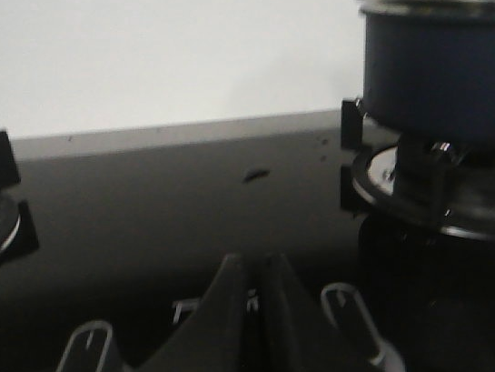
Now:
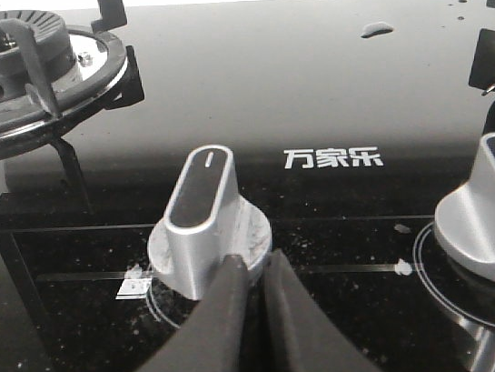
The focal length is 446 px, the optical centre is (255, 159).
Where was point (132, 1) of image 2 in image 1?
[28, 150]
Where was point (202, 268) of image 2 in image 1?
out of view
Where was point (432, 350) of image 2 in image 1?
out of view
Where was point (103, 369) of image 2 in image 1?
out of view
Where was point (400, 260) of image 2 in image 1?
out of view
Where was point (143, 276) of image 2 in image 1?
out of view
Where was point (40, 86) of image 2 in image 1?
out of view
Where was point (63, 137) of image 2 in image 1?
out of view
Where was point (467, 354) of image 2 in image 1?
out of view
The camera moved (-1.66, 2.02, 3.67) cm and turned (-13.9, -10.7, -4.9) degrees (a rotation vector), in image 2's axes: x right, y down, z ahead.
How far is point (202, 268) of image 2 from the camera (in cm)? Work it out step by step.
Same point in image 1: out of view, so can't triangulate
Depth ~ 13.8 cm
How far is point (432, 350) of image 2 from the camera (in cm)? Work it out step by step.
Same point in image 1: out of view, so can't triangulate
Depth ~ 13.7 cm
